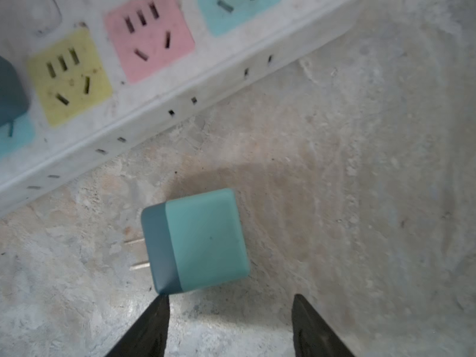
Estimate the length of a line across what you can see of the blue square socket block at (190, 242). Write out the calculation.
Actual span ≈ 4.6 cm
Opposite edges: (147, 252), (242, 232)
Apparent span = √((242 - 147)² + (252 - 232)²) = 97 px
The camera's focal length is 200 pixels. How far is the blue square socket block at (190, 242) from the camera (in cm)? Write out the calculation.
Depth = focal length · actual span / apparent span = 200 · 4.6 / 97 = 9.5 cm
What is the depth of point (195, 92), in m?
0.101
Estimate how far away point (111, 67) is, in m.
0.096
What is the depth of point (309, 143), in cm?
12.1
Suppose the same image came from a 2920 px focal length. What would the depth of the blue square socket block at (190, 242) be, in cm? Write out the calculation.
Depth = focal length · actual span / apparent span = 2920 · 4.6 / 97 = 138.5 cm
